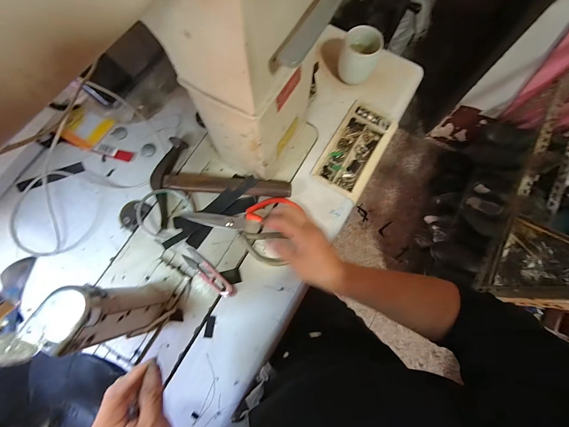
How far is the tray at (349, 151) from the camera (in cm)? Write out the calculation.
Edge pixels: (378, 113), (333, 187)
Actual span across the line of sight ≈ 15.9 cm
Span in pixels = sqrt((378 - 333)^2 + (187 - 113)^2) = 87 px
Focal length ≈ 260 px
Distance = focal length * actual span / span in pixels = 260 * 15.9 / 87 = 47.5 cm
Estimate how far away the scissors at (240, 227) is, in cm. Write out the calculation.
Edge pixels: (186, 212), (283, 265)
Actual span across the line of sight ≈ 18.4 cm
Span in pixels = sqrt((283 - 186)^2 + (265 - 212)^2) = 111 px
Distance = focal length * actual span / span in pixels = 260 * 18.4 / 111 = 43.1 cm
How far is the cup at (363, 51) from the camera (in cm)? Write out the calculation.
Edge pixels: (370, 26), (346, 84)
Actual span across the line of sight ≈ 11.3 cm
Span in pixels = sqrt((370 - 346)^2 + (84 - 26)^2) = 63 px
Distance = focal length * actual span / span in pixels = 260 * 11.3 / 63 = 46.6 cm
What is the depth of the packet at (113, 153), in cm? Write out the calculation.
Edge pixels: (94, 147), (133, 158)
Actual span across the line of sight ≈ 7.3 cm
Span in pixels = sqrt((133 - 94)^2 + (158 - 147)^2) = 41 px
Distance = focal length * actual span / span in pixels = 260 * 7.3 / 41 = 46.3 cm
